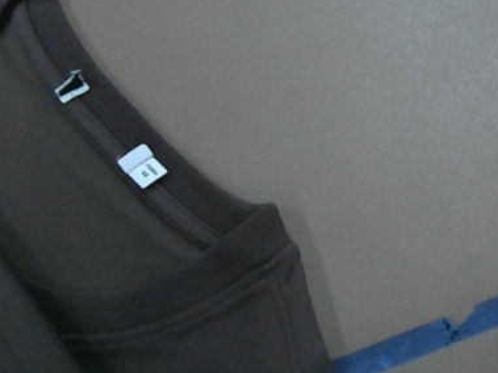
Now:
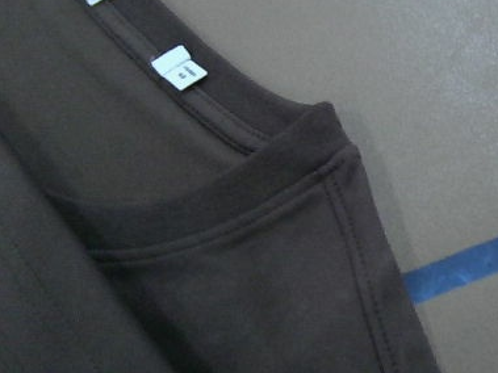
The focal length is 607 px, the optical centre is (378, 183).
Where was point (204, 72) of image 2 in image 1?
[164, 171]
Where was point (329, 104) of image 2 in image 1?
[273, 205]
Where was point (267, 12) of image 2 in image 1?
[221, 112]
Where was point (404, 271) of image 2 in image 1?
[333, 358]
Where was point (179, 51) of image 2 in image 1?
[142, 149]
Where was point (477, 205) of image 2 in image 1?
[398, 298]
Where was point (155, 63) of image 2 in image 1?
[121, 161]
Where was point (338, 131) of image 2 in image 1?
[281, 229]
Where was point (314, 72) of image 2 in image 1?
[262, 171]
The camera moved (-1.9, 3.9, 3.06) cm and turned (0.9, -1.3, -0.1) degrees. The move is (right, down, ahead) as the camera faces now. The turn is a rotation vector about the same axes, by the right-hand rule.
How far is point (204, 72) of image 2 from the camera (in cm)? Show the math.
In image 1: (164, 171)
Lens distortion: small
With the camera's turn undone = (164, 171) rotated by (-0.9, 1.3, 0.1) degrees = (179, 180)
Parallax in y = 180 - 72 = 108 px
Pixels from centre = 180 - 183 = -3 px
Depth = (focal length * move down - pixels from centre * move ahead) / parallax = (607 * 3.9 - (-3) * 3.06) / 108 = (2367.3 - (-9.18)) / 108 = 2376.48 / 108 = 22.0 cm
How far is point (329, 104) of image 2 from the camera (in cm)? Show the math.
In image 1: (273, 205)
Lens distortion: small
With the camera's turn undone = (273, 205) rotated by (-0.9, 1.3, 0.1) degrees = (287, 214)
Parallax in y = 214 - 104 = 110 px
Pixels from centre = 214 - 183 = 31 px
Depth = (focal length * move down - pixels from centre * move ahead) / parallax = (607 * 3.9 - 31 * 3.06) / 110 = (2367.3 - 94.86) / 110 = 2272.44 / 110 = 20.7 cm
